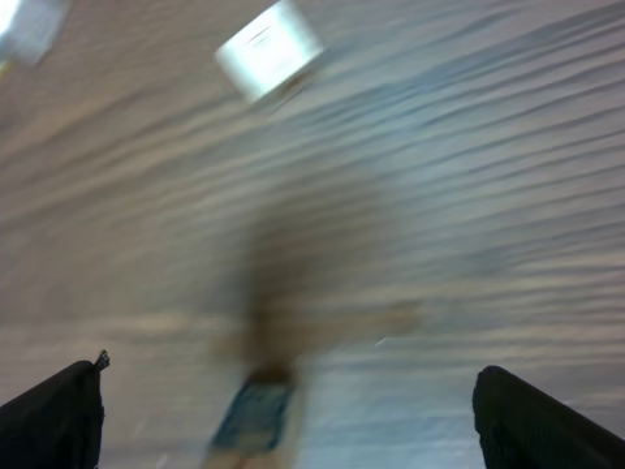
Operator: If I'm looking through this camera, how far away is the surface at (188, 334)? A rough figure will do.
Robot: 0.22 m
Operator: Give the depth of the surface at (531, 164) relative to the camera. A rough figure will do.
Robot: 0.20 m
Operator: the surface at (375, 35) further than 0.4 m from cam
Robot: No
Operator: Along the viewing direction, how far away is the surface at (616, 85)? A rough figure will do.
Robot: 0.20 m
Operator: The surface at (306, 134) — depth? A rough figure will do.
Robot: 0.21 m
Operator: From the camera, how far is the surface at (311, 192)? A rough figure will do.
Robot: 0.21 m
Operator: distance camera the surface at (211, 95)
A rough figure will do.
Robot: 0.21 m
